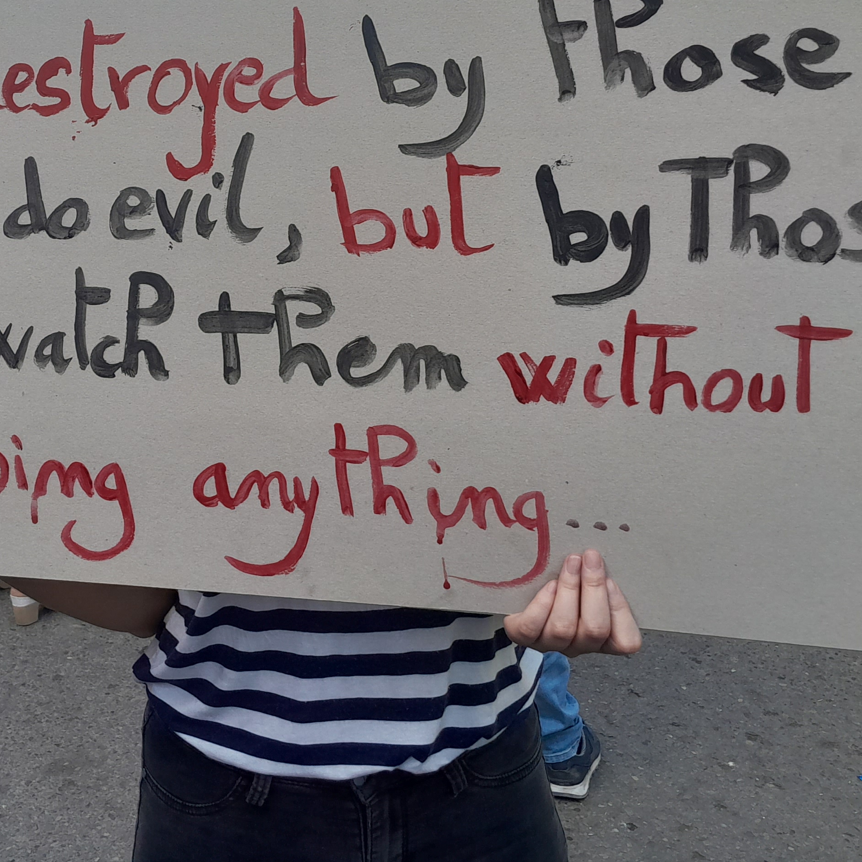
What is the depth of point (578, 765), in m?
3.028
